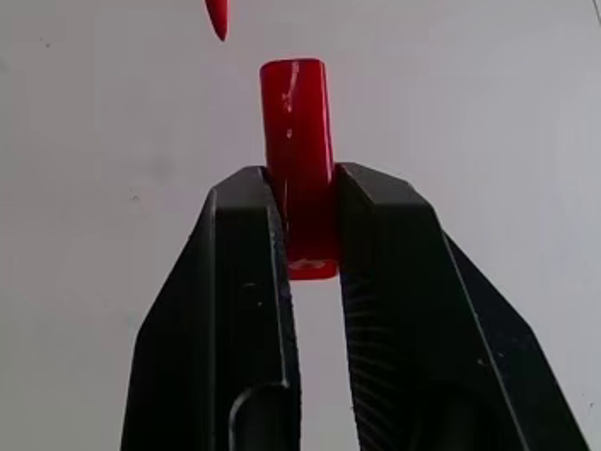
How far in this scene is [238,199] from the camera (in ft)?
0.275

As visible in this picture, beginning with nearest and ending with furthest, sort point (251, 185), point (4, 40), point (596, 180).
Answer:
1. point (251, 185)
2. point (4, 40)
3. point (596, 180)

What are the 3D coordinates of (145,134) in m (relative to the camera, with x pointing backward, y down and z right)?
(-0.215, -0.030, -0.050)

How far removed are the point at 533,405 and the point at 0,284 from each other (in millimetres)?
160

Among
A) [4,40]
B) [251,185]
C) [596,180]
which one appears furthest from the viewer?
[596,180]

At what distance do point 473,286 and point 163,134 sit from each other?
6.35 inches

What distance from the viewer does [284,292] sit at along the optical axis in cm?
7.0

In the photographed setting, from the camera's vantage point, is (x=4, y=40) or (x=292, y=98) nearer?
(x=292, y=98)

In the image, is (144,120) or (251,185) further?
(144,120)

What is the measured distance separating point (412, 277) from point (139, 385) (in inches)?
1.16

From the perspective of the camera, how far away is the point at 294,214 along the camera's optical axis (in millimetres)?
98

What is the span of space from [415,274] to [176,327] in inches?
0.99

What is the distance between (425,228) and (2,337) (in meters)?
0.146

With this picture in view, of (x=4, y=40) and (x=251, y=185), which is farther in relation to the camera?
(x=4, y=40)

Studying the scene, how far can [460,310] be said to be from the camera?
70 mm

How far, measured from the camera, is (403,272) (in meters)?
0.073

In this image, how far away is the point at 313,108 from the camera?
4.01 inches

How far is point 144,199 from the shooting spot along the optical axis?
8.31 inches

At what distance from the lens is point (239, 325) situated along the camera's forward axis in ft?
0.215

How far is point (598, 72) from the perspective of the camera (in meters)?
0.299

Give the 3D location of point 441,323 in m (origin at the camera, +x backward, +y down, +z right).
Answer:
(-0.068, 0.009, 0.013)

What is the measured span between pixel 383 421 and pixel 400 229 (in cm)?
2.0

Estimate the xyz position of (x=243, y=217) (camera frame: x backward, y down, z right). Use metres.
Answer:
(-0.077, -0.001, -0.007)
